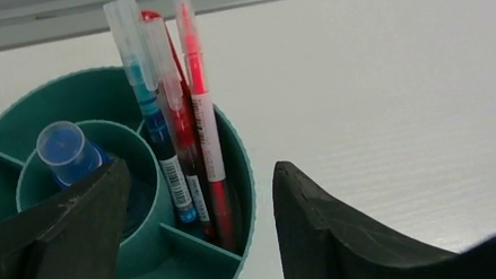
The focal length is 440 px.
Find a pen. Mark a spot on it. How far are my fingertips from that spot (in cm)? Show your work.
Where the fingertips would meet: pixel (198, 171), depth ≈ 14.9 cm
Pen: pixel (123, 20), depth ≈ 19.8 cm
Forward = object depth - fingertip depth = 19.8 - 14.9 = 4.9 cm
Right of the fingertips ≈ -3.5 cm
Down from the fingertips ≈ -6.2 cm
Straight-line distance = sqrt(forward^2 + right^2 + down^2) = sqrt(4.9^2 + (-3.5)^2 + (-6.2)^2) = 8.6 cm
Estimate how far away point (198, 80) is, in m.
0.218
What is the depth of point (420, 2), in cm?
37.5
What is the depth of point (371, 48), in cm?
35.6
